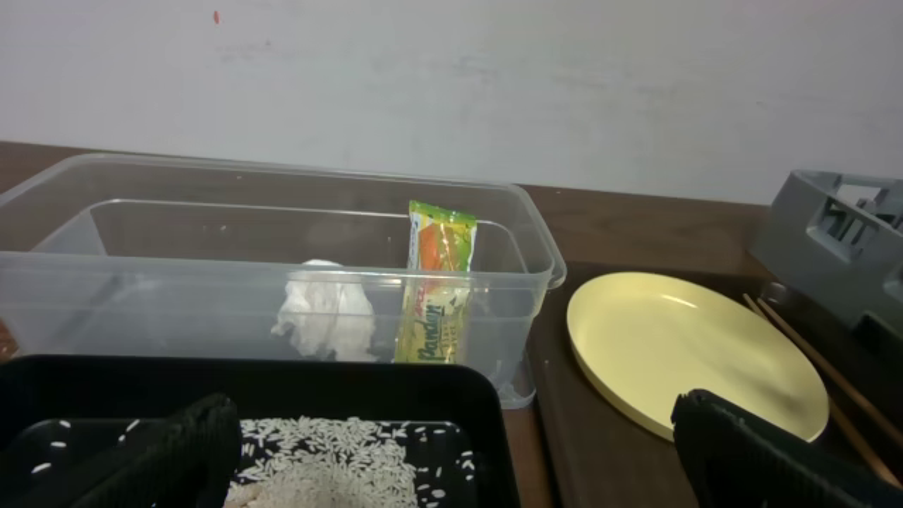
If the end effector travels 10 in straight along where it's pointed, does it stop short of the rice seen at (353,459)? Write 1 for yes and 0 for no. 0
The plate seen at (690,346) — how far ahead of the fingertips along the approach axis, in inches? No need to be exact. Around 9 in.
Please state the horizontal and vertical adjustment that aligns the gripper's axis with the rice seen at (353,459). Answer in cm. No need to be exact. Left 6 cm, then down 14 cm.
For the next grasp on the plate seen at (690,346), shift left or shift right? Right.
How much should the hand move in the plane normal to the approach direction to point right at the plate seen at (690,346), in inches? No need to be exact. Right 8 in, then down 6 in.
